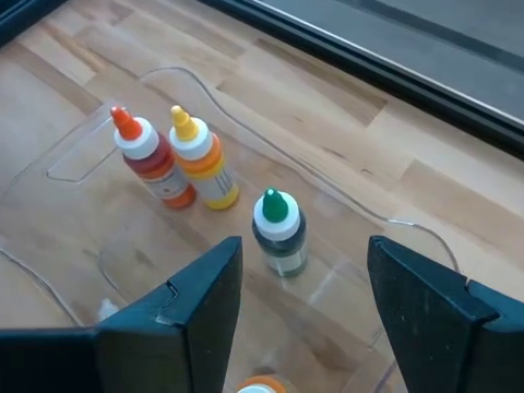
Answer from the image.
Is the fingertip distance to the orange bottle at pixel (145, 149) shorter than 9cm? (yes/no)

no

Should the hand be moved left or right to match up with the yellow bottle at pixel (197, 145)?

left

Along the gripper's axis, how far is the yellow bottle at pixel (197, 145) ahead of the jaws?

roughly 14.0cm

